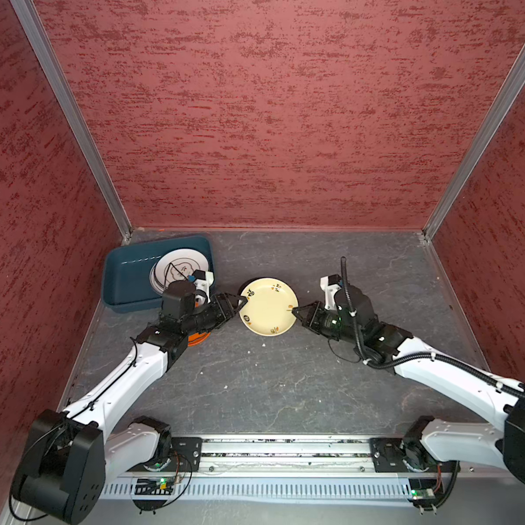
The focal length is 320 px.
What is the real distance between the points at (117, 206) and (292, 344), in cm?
80.9
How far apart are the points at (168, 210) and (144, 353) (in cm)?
76.1
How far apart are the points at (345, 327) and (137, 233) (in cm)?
92.5
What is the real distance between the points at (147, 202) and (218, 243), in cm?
30.3
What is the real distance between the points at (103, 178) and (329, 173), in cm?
76.8
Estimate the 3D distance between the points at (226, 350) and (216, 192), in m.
0.555
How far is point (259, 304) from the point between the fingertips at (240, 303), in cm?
4.9
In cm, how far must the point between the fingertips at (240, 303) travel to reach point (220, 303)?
10.8
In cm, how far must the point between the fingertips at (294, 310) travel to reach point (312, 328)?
11.1
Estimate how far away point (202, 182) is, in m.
1.111
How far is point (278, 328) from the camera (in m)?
0.792
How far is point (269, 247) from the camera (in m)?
1.199
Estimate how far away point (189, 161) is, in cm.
104.8
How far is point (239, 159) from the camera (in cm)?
103.5
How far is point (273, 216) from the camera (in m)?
1.240
